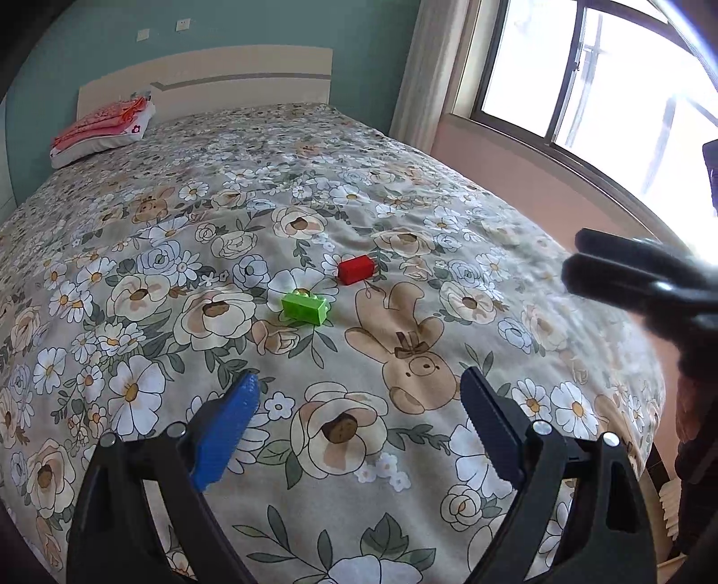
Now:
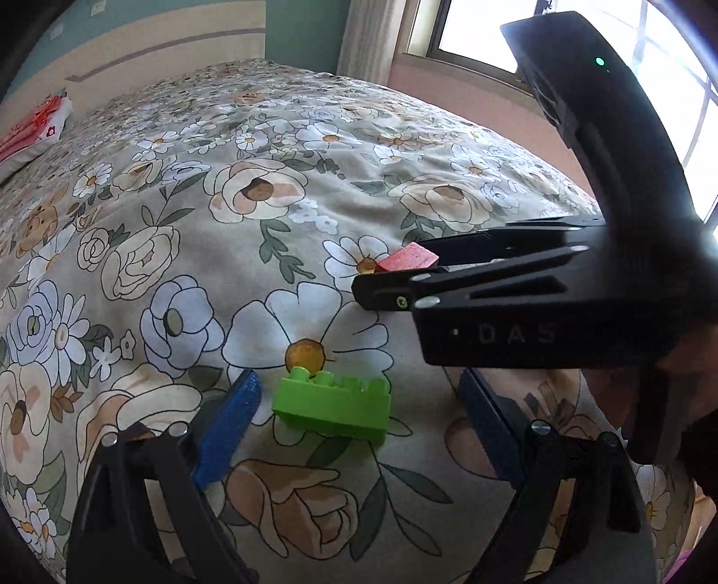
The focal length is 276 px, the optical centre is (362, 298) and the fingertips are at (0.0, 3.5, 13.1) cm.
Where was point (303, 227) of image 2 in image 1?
[316, 245]
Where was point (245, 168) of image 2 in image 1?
[294, 210]
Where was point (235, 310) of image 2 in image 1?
[277, 271]
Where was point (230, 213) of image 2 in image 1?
[283, 233]
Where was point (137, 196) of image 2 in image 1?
[232, 212]
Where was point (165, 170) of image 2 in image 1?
[248, 200]
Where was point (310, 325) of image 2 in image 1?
[307, 283]
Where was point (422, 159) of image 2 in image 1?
[405, 216]
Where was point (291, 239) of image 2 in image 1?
[309, 250]
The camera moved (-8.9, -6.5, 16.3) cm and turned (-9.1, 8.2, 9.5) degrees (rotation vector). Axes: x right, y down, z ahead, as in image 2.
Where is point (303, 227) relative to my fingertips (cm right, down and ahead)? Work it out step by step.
In image 1: (316, 245)
Lens distortion: small
With the camera's turn undone = (316, 245) rotated by (9.1, -8.2, -9.5) degrees = (258, 207)
Disparity in x = 258 - 303 = -45 px
Pixels from centre = 258 - 362 = -104 px
Depth = (focal length * move right - pixels from centre * move ahead) / disparity = (276 * (-8.9) - (-104) * 16.3) / (-45) = (-2456.4 - (-1695.2)) / (-45) = -761.2 / (-45) = 16.9 cm
Right of the camera: about -3.8 cm
Down from the camera: about -4.6 cm
Offset = (right, down, depth) - fingertips = (-3.8, -4.6, 16.9) - (0.0, 3.5, 13.1) = (-3.8, -8.1, 3.8) cm
Would closing now pinch that exact spot? no
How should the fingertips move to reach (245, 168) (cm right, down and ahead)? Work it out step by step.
In image 1: (294, 210)
Lens distortion: too large to triangulate
Estimated depth: about 20.4 cm
Right of the camera: about -10.2 cm
Down from the camera: about -11.3 cm
Offset = (right, down, depth) - fingertips = (-10.2, -11.3, 20.4) - (0.0, 3.5, 13.1) = (-10.2, -14.8, 7.3) cm
Would closing now pinch that exact spot? no
